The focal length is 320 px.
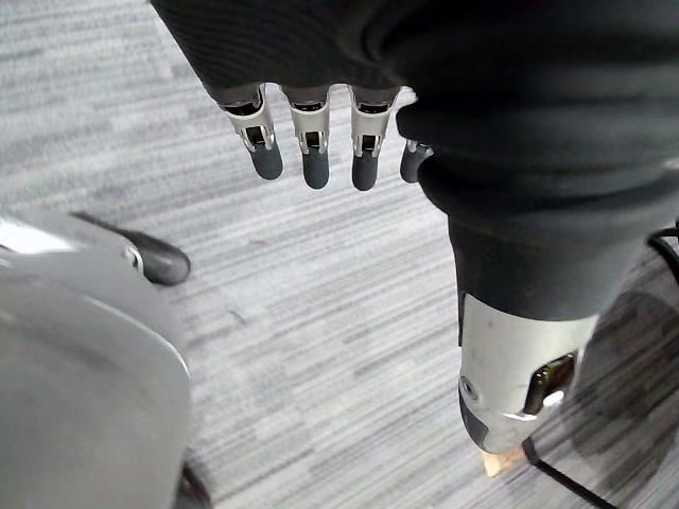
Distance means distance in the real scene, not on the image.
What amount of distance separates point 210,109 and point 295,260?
294mm

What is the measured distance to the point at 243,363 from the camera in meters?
0.580

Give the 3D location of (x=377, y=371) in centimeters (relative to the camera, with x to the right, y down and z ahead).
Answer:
(5.9, 22.2, 66.0)

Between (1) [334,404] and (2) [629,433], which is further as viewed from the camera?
(2) [629,433]

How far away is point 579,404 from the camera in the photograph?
2.675ft

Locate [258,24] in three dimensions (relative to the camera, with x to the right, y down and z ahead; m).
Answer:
(-0.019, -0.051, 0.068)

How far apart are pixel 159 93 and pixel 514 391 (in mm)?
637

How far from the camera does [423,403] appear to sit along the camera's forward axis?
2.273ft

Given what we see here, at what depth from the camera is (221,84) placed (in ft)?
0.316

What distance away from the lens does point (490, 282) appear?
0.241ft

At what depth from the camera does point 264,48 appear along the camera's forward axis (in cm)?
7.6

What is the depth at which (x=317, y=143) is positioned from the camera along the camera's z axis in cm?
16.9

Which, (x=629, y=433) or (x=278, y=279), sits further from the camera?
(x=629, y=433)

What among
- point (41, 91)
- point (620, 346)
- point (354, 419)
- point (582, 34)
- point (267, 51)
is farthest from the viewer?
point (620, 346)

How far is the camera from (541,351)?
0.077m

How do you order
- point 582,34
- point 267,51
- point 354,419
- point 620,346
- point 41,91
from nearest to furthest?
point 582,34
point 267,51
point 41,91
point 354,419
point 620,346

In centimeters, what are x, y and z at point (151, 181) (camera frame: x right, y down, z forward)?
(-31.9, -13.3, 52.0)

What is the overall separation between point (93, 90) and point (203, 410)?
0.545 meters

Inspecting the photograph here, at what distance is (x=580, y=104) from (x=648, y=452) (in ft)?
4.345

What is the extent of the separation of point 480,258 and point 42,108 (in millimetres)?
664

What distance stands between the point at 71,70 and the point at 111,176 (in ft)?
0.542

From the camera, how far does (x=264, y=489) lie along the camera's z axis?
60.4 centimetres

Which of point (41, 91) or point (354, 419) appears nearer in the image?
point (41, 91)
